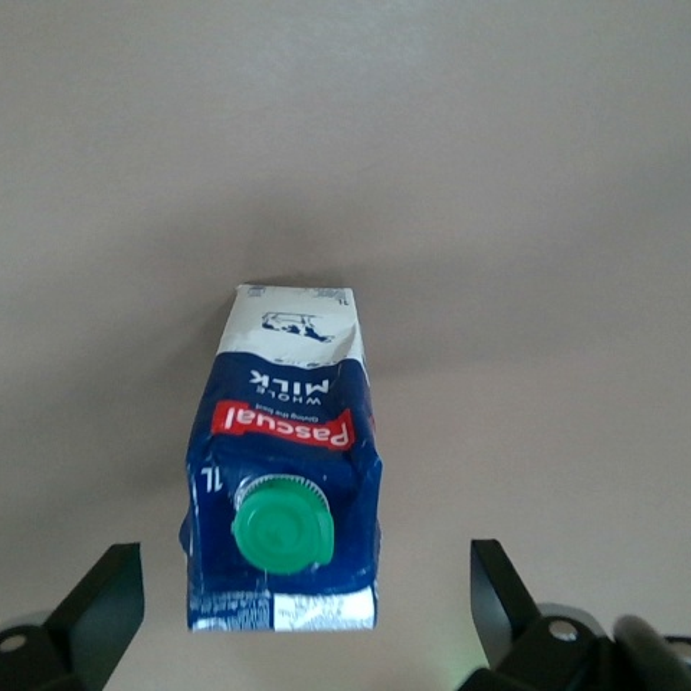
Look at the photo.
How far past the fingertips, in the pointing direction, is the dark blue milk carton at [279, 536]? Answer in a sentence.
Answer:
The axial distance from the jaws to the dark blue milk carton at [279, 536] is 1.0 inches.
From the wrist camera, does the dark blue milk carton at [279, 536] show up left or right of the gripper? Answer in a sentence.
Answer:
To line up with the dark blue milk carton at [279, 536], the gripper must shift left.
